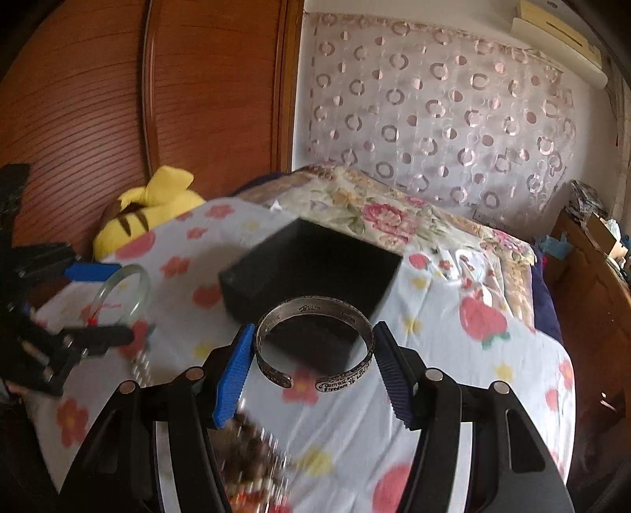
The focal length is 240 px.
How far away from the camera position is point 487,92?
3.485ft

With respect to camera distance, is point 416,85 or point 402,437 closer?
point 402,437

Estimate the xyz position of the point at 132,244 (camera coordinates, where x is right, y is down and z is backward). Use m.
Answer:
(-0.296, -0.036, -0.314)

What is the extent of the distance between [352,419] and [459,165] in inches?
76.74

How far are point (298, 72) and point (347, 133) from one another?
2.553ft

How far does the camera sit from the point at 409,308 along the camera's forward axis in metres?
0.254

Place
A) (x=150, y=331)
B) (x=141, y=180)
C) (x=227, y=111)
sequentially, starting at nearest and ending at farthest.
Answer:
1. (x=150, y=331)
2. (x=141, y=180)
3. (x=227, y=111)

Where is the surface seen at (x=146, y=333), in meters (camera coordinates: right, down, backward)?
(-0.173, 0.069, -0.199)

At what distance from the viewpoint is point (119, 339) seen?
114 mm

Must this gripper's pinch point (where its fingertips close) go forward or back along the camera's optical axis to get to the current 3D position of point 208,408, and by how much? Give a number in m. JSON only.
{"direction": "back", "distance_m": 0.067}

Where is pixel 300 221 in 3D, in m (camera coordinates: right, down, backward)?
(-0.015, -0.051, -0.273)

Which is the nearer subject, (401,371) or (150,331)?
(401,371)

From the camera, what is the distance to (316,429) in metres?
0.152

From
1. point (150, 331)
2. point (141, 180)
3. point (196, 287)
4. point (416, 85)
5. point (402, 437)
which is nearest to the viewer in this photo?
point (402, 437)

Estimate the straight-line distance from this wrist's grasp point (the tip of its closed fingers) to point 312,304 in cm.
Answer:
1.6

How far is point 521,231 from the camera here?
4.698ft

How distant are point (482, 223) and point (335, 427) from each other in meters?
2.058

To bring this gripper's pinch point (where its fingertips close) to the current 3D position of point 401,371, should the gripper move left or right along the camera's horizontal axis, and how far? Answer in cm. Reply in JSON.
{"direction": "right", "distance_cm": 3.0}

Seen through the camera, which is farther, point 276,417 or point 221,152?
point 221,152

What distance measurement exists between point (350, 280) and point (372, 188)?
108.4 cm

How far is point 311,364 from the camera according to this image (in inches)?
7.20

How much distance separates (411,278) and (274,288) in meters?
0.170

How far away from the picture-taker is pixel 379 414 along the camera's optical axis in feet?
0.533

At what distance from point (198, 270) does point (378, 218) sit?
84.5 centimetres

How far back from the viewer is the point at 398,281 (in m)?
0.287

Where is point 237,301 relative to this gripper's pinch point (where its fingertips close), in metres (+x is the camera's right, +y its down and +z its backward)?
(-0.065, -0.007, -0.065)

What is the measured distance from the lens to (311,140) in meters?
2.024
